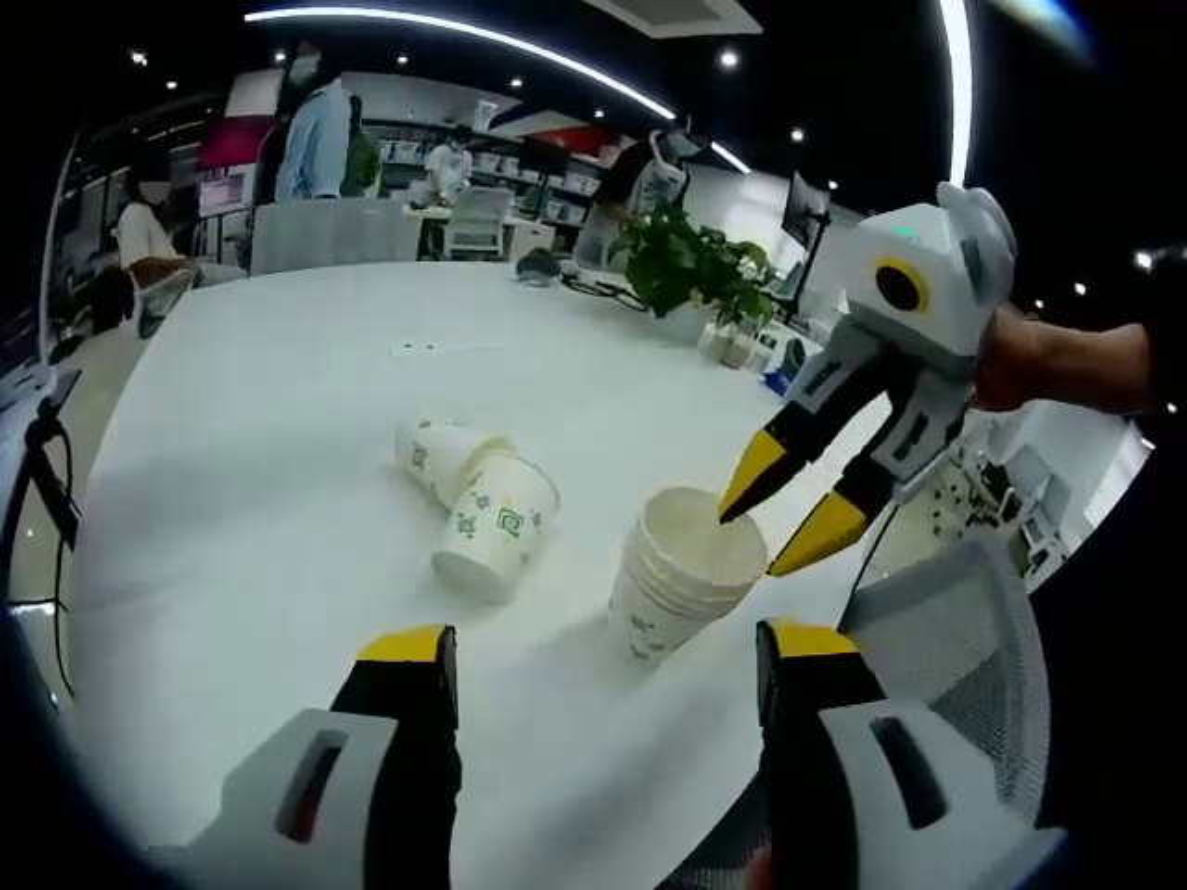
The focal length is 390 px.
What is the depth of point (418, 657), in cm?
8.2
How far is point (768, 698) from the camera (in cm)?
7.5
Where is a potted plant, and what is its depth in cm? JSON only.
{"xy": [681, 264], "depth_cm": 71.7}
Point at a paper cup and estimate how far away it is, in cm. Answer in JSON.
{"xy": [501, 520], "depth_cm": 23.7}
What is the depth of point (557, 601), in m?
0.262
